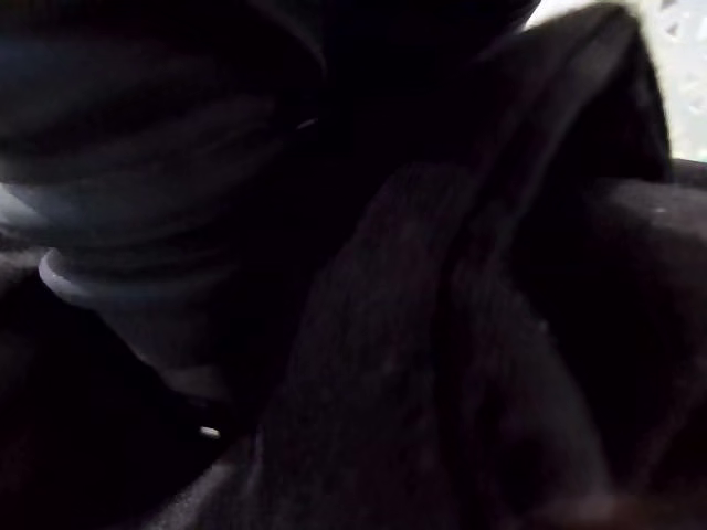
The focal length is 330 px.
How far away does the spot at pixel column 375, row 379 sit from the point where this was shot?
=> Around 0.038 m.
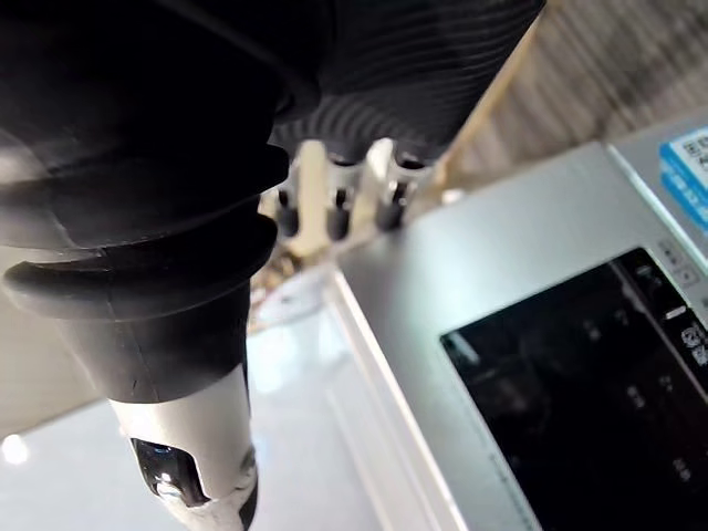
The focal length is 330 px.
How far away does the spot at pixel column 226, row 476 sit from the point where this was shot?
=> Around 0.074 m.
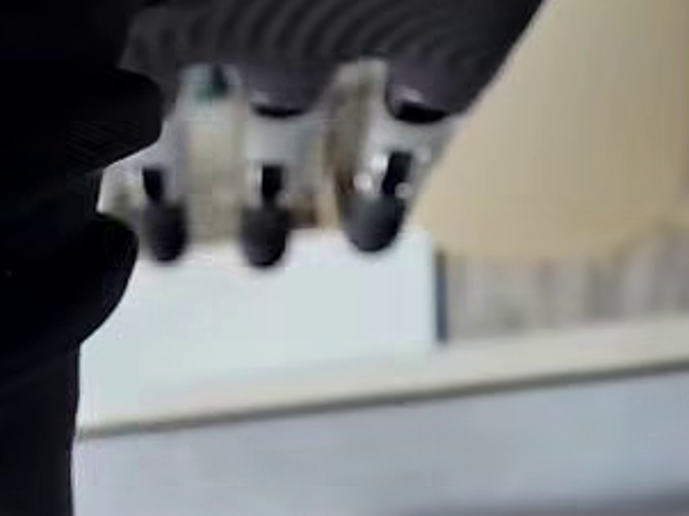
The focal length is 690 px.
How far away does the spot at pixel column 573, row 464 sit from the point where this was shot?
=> Around 0.596 m.
